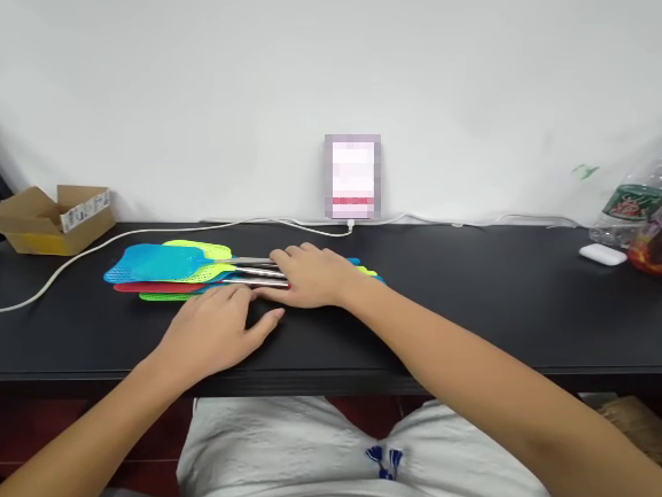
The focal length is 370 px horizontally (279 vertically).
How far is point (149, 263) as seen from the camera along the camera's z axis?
0.457 metres

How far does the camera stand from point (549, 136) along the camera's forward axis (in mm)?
596

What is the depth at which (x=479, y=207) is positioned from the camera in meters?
0.673

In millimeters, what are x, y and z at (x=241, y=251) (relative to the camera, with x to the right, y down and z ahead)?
(-155, 7, 643)

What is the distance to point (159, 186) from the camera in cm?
65.0

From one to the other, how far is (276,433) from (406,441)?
157 millimetres

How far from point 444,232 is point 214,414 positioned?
532 millimetres

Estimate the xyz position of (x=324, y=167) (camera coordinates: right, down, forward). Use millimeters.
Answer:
(-10, -175, 611)

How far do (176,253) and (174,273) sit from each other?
5.2cm

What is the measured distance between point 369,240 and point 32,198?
0.537m

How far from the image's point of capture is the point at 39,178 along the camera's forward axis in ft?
2.071

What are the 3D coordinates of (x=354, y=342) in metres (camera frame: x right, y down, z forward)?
(0.026, 0.140, 0.399)

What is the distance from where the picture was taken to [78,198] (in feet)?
2.098

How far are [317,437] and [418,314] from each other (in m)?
0.250

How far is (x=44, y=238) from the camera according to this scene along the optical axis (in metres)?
0.524

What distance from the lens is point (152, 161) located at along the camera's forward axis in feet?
2.060

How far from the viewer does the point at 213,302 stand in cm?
36.4
